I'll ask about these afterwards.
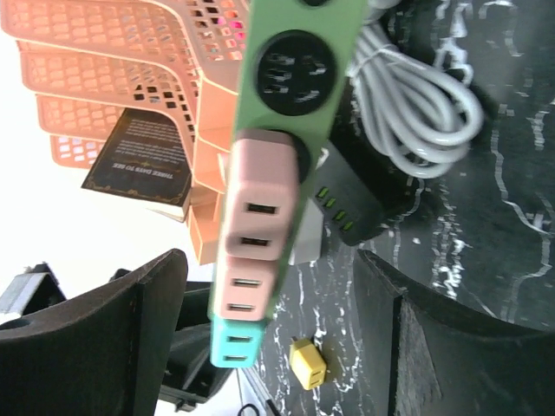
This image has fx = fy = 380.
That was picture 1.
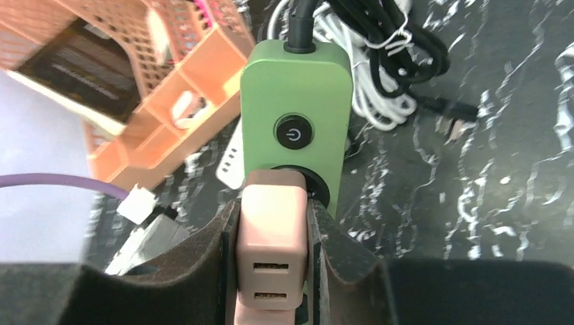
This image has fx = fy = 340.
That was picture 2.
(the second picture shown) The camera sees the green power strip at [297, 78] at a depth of 0.133 m.
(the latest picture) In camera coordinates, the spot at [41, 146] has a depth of 0.667 m.
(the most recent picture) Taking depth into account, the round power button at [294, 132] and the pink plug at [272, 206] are 0.034 m apart.
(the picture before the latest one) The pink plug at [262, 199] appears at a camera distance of 0.141 m.
